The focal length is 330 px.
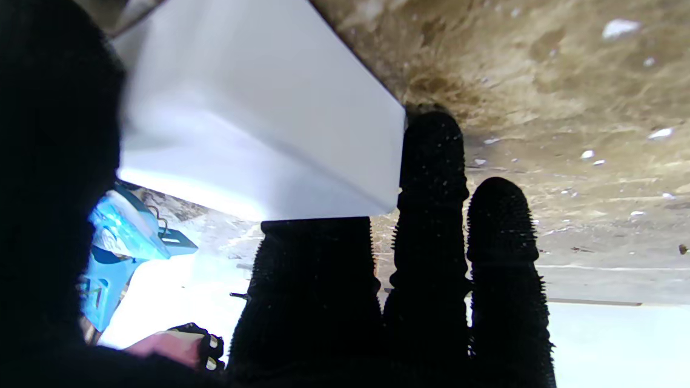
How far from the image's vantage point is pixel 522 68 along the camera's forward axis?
2.97 inches

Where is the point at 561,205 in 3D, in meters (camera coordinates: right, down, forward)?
(0.095, 0.005, 0.147)

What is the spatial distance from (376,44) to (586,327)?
0.61 m

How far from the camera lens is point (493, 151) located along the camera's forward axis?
0.364 ft

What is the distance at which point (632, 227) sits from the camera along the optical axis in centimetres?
16.3

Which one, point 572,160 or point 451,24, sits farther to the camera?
point 572,160

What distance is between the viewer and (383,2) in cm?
6.4

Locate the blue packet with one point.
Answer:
(119, 245)

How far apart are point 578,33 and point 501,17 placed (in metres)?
0.02

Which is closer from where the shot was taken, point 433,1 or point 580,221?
point 433,1

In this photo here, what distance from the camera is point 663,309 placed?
1.494 ft

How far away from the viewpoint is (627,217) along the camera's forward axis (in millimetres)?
152

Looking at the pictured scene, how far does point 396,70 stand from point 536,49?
29 millimetres

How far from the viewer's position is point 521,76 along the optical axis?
0.255 ft

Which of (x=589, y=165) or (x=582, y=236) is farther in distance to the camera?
(x=582, y=236)

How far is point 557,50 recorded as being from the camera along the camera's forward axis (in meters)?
0.07

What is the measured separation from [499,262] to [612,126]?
4.8 cm

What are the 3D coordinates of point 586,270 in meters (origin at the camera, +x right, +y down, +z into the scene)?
(0.200, 0.064, 0.279)
